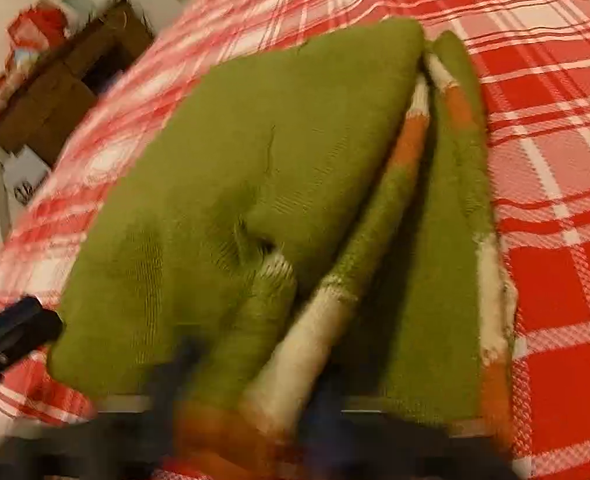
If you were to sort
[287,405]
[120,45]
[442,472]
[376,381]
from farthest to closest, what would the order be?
[120,45], [376,381], [287,405], [442,472]

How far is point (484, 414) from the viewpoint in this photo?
8.8 centimetres

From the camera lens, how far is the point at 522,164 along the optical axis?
14.4 cm

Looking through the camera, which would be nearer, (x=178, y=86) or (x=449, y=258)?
(x=449, y=258)

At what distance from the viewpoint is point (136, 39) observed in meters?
1.843

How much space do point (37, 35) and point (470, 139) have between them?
2.413m

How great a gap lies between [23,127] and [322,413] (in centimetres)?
196.3

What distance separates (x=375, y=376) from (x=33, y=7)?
2532 millimetres

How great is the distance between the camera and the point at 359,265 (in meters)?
0.106

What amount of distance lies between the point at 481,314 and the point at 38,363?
28.9cm

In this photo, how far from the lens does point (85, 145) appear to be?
46.3 cm

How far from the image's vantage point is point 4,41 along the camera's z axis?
1.434m

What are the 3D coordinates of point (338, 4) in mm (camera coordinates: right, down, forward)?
(63, -281, 363)

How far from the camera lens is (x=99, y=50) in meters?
1.595

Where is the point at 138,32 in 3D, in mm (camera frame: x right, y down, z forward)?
(-960, -1353, 1865)

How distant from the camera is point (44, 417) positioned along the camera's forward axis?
0.177 m

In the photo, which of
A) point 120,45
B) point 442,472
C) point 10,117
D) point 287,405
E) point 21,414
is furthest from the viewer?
point 120,45

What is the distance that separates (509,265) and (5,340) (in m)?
0.229

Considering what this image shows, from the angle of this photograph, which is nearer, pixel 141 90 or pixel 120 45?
pixel 141 90

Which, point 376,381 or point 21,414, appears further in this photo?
point 21,414

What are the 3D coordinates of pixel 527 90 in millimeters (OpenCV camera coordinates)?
(144, -88, 168)

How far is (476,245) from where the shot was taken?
0.116 metres

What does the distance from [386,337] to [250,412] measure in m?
0.054
